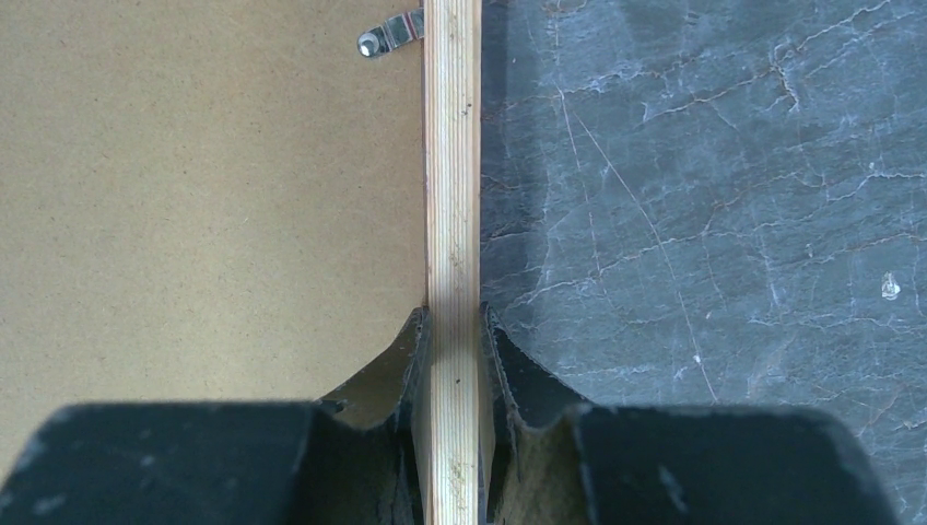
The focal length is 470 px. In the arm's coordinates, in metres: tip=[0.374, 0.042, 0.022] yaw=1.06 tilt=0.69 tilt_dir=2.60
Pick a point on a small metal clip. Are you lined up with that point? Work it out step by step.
Small metal clip: at (400, 30)
Where the gripper would land if lowered straight down: (455, 306)
Error right in the picture ~ -0.015 m
Error up in the picture ~ 0.087 m
Picture right, in the arm's axes = (cos(yaw), sin(yaw)) = (cos(1.06), sin(1.06)) = (0.489, 0.872)
Picture up, in the arm's axes = (-sin(yaw), cos(yaw)) = (-0.872, 0.489)
Move = error right * picture right + error up * picture up = -0.015 * (0.489, 0.872) + 0.087 * (-0.872, 0.489) = (-0.083, 0.029) m
New position = tip + move = (0.374, 0.042) + (-0.083, 0.029) = (0.291, 0.071) m
Distance to move = sqrt((-0.083)**2 + 0.029**2) = 0.088 m
Lined up (within 0.02 m)? 0.088 >= 0.02, so no
